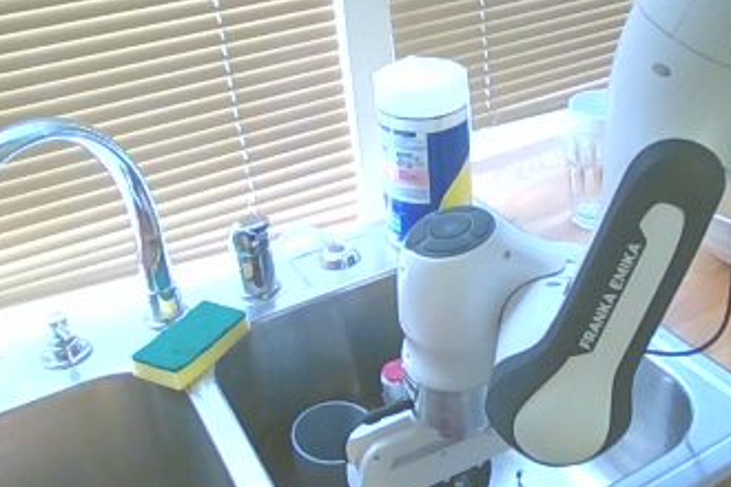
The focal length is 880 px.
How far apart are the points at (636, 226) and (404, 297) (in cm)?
23.7
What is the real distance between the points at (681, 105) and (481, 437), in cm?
25.4
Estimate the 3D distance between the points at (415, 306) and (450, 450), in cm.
16.8
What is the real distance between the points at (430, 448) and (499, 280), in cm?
18.9
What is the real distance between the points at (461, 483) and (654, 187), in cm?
44.0
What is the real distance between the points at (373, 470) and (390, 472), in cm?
1.9
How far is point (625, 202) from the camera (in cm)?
49.6
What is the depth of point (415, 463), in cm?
73.5
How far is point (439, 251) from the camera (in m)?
0.644
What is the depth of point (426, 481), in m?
0.751
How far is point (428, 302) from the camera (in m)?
0.655
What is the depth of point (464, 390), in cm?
58.2
